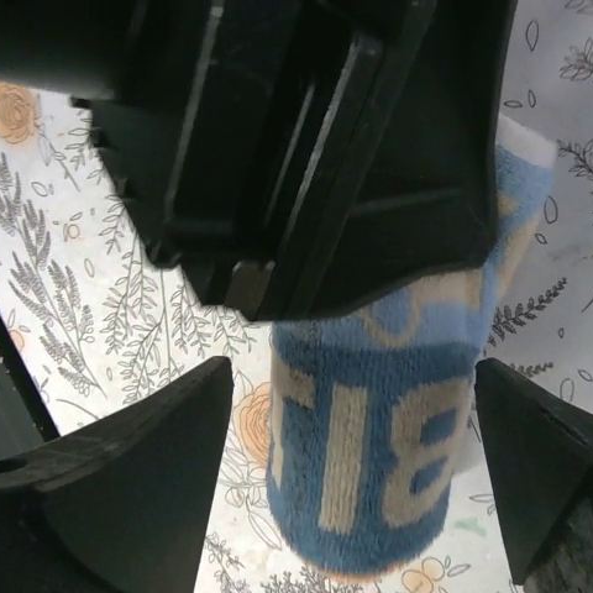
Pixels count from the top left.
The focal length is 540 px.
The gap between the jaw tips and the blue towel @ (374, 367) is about 2.2 centimetres.
